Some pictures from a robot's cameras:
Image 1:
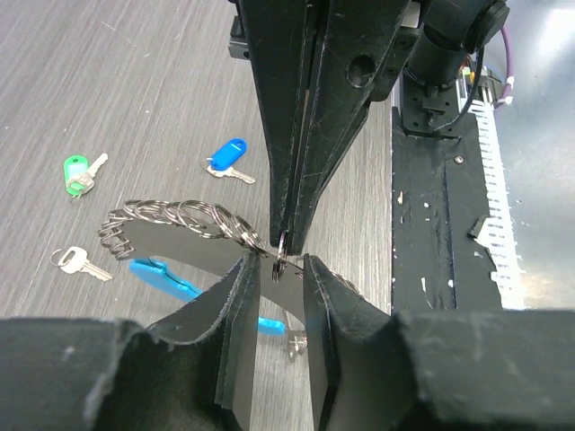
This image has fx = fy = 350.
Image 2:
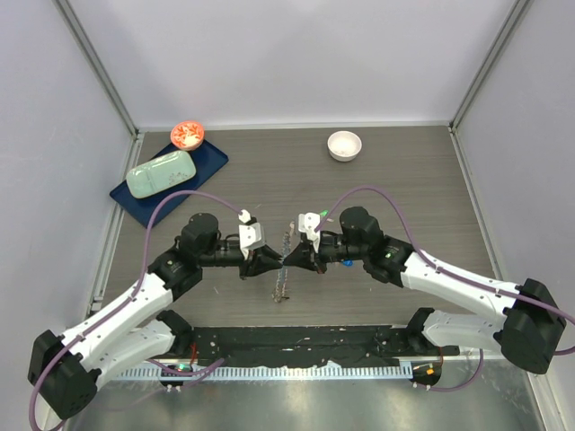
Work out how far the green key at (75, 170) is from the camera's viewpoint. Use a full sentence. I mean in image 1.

The image puts the green key at (75, 170) at a depth of 36.4 cm.

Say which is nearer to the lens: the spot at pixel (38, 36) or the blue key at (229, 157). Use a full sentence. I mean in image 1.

Measured from the camera, the closer of the spot at pixel (38, 36) and the blue key at (229, 157) is the blue key at (229, 157).

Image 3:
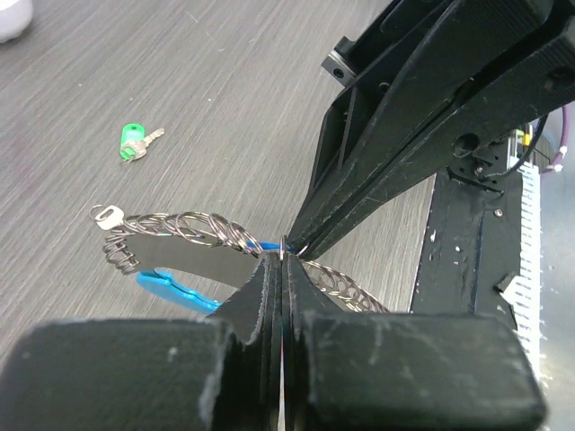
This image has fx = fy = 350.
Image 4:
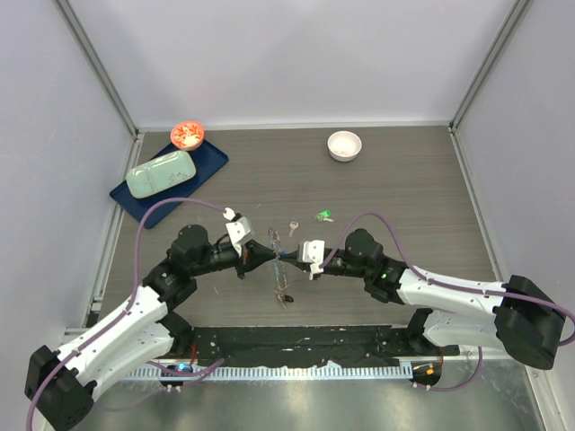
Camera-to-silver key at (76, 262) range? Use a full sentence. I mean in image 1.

The estimated depth of the silver key at (76, 262) from the camera is 32.6 cm.

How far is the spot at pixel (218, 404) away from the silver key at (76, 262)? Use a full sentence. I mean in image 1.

A straight line from the spot at pixel (218, 404) to the silver key at (76, 262) would be 32.2 cm long.

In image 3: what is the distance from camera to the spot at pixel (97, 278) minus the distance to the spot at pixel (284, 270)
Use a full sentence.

Depth-wise, the spot at pixel (97, 278) exceeds the spot at pixel (284, 270) by 19.1 cm.

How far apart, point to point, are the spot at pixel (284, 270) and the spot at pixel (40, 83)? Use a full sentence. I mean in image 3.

The vector from the spot at pixel (284, 270) to the spot at pixel (40, 83) has a length of 44.0 cm.

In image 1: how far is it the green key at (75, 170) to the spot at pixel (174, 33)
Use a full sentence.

The green key at (75, 170) and the spot at pixel (174, 33) are 23.3 cm apart.

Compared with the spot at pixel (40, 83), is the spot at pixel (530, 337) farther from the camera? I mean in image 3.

nope

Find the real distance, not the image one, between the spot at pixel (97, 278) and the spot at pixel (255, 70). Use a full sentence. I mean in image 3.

The spot at pixel (255, 70) lies at a distance from the spot at pixel (97, 278) of about 31.8 cm.

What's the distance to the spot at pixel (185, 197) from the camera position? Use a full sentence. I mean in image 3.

The spot at pixel (185, 197) is at a depth of 36.0 cm.

